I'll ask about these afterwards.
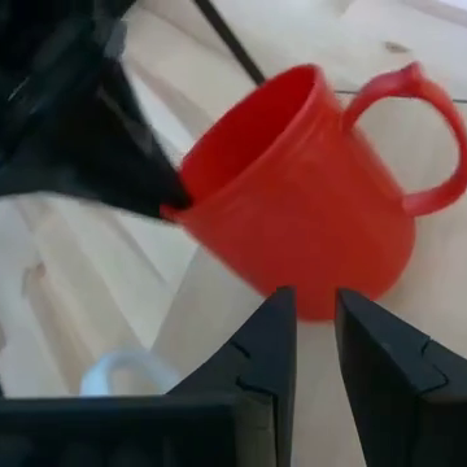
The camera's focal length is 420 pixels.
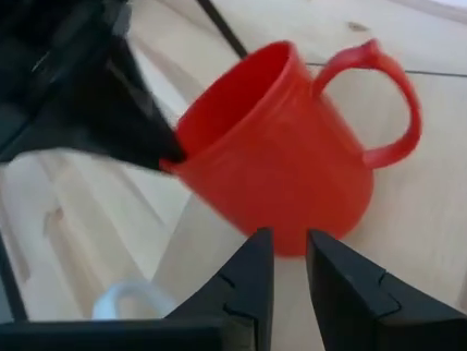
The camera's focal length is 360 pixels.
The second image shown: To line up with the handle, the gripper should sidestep right.
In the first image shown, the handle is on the right.
